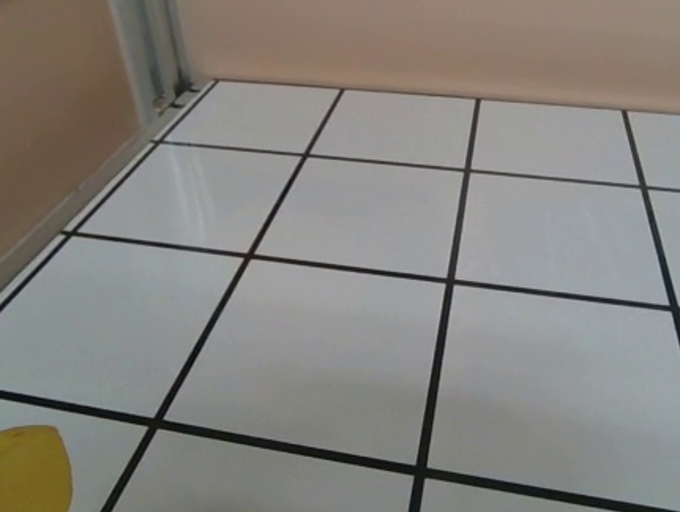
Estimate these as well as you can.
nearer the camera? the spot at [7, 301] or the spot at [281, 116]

spot at [7, 301]

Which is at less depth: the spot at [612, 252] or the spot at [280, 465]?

spot at [280, 465]

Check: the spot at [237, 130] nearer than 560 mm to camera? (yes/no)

yes

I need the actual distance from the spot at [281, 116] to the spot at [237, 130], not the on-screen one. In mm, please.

34

